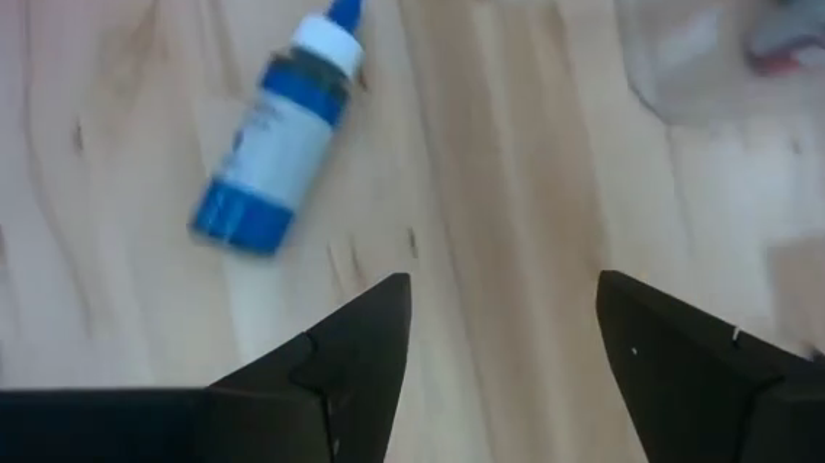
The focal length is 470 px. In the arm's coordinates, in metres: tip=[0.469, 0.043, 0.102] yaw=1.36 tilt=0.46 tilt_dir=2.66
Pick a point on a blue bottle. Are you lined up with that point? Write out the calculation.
Blue bottle: pixel (278, 135)
Where the gripper would land: (459, 274)
Gap right in the picture: about -0.072 m
Gap up in the picture: about 0.052 m
Picture right, in the arm's axes = (cos(yaw), sin(yaw)) = (cos(1.36), sin(1.36)) = (0.209, 0.978)
Picture up, in the arm's axes = (-sin(yaw), cos(yaw)) = (-0.978, 0.209)
Move = gap right * picture right + gap up * picture up = -0.072 * (0.209, 0.978) + 0.052 * (-0.978, 0.209) = (-0.066, -0.060) m
Goal = tip + move = (0.469, 0.043) + (-0.066, -0.060) = (0.403, -0.017) m
Length of the move = sqrt((-0.066)^2 + (-0.060)^2) = 0.089 m
Lined up (within 0.02 m)? 0.089 >= 0.02, so no
